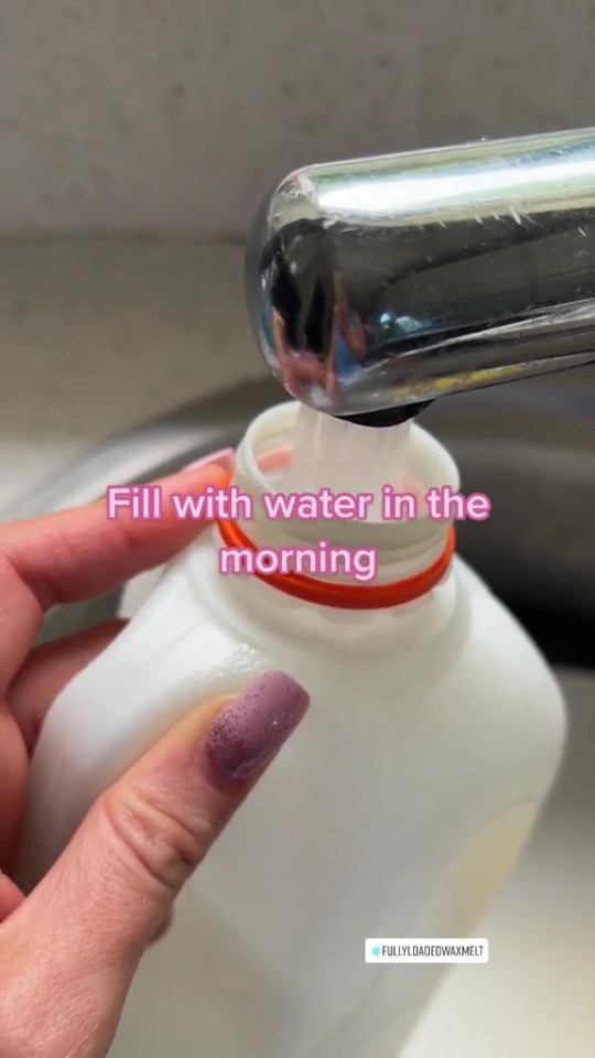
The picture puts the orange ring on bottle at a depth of 27.9 centimetres.
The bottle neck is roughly 4.0 centimetres across.
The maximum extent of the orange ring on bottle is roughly 3.8 centimetres.
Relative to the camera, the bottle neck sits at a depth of 27.4 centimetres.
